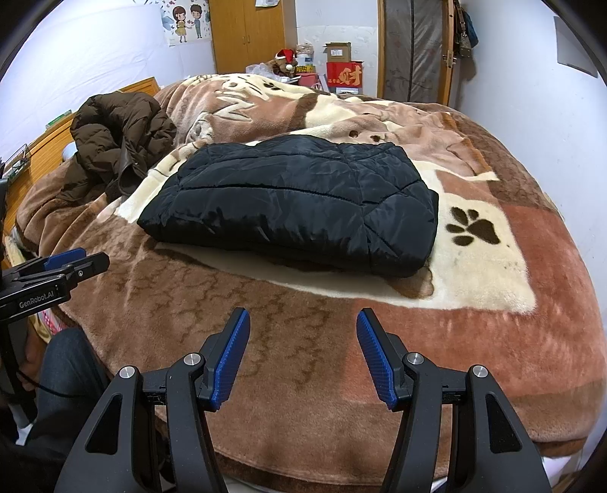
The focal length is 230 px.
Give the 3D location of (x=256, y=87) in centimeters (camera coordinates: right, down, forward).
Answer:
(-16.6, -61.0, 67.8)

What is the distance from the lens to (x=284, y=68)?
1597 mm

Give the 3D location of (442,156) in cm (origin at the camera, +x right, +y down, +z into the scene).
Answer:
(41.7, -29.5, 55.7)

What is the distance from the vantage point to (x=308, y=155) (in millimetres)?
335

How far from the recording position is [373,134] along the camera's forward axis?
62.7 centimetres

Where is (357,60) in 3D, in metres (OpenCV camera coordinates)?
(0.610, -2.173, 1.865)

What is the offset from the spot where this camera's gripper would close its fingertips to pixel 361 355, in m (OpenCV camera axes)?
(0.065, 0.076, 0.111)

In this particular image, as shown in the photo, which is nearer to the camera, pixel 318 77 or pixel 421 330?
pixel 421 330

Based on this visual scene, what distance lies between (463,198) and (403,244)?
0.288m

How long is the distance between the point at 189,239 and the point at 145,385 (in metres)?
0.319

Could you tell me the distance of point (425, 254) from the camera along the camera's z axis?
0.266 m

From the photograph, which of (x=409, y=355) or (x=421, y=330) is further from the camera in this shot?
(x=421, y=330)

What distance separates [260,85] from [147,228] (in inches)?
27.19

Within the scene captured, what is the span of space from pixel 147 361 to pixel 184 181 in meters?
0.310

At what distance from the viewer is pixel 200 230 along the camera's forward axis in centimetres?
31.8

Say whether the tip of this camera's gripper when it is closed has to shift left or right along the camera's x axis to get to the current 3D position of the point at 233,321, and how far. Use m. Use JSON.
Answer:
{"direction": "left", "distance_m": 0.033}

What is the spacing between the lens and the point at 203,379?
6.8cm

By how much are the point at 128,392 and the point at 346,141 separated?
2.365 ft

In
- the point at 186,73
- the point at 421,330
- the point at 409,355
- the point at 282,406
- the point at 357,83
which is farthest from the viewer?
the point at 357,83

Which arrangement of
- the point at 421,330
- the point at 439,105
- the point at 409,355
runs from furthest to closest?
1. the point at 439,105
2. the point at 421,330
3. the point at 409,355

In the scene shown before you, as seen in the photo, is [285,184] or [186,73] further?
[186,73]

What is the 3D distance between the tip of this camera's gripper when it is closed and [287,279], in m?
0.204

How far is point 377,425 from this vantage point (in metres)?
0.180

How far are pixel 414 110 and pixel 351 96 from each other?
32.1 centimetres

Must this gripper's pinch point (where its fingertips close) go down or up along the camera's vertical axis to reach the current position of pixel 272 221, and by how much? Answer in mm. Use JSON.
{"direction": "up", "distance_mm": 79}

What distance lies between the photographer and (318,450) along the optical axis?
0.548 ft

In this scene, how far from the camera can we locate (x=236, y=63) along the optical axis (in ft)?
5.619
